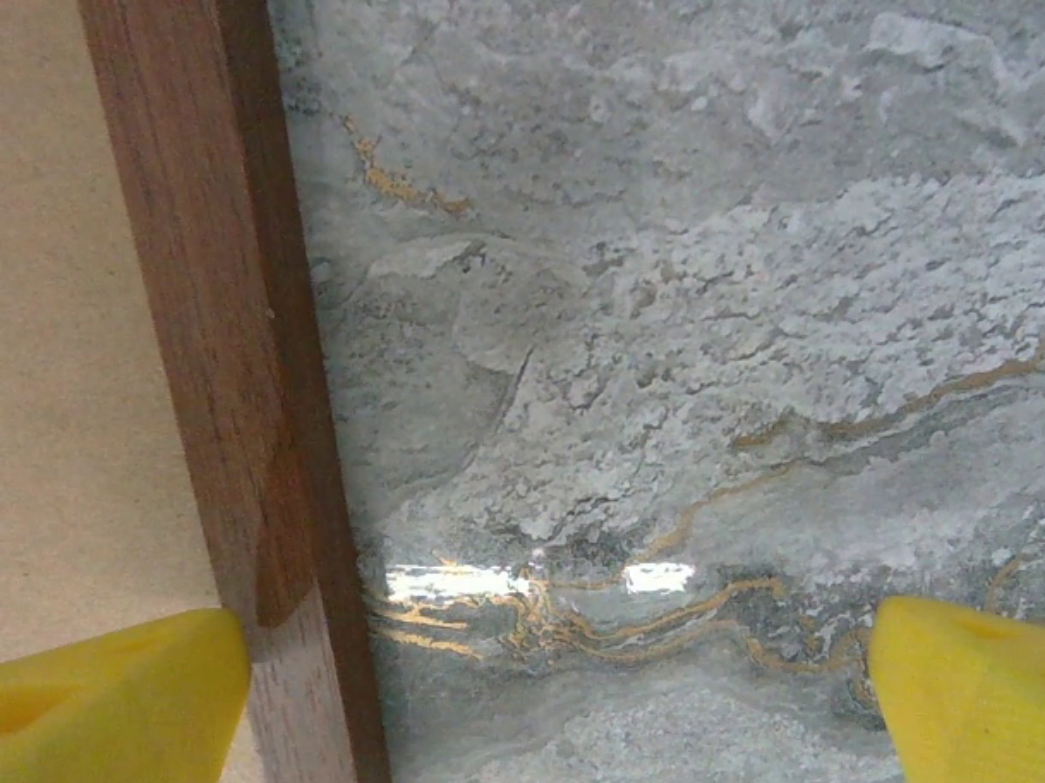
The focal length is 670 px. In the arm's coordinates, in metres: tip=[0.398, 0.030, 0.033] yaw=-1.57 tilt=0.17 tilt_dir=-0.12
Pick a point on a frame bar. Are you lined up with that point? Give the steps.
Frame bar: pixel (215, 313)
Spot straight below the gripper: (555, 567)
Error right in the image ≈ -0.044 m
Error up in the image ≈ 0.045 m
Image right, in the arm's axes = (cos(yaw), sin(yaw)) = (cos(-1.57), sin(-1.57)) = (0.001, -1.000)
Image up, in the arm's axes = (-sin(yaw), cos(yaw)) = (1.000, 0.001)
Move = error right * image right + error up * image up = -0.044 * (0.001, -1.000) + 0.045 * (1.000, 0.001) = (0.045, 0.044) m
Target = tip + move = (0.398, 0.030) + (0.045, 0.044) = (0.443, 0.074) m
Length of the move = sqrt(0.045^2 + 0.044^2) = 0.063 m
Lined up (within 0.02 m)? 0.063 >= 0.02, so no
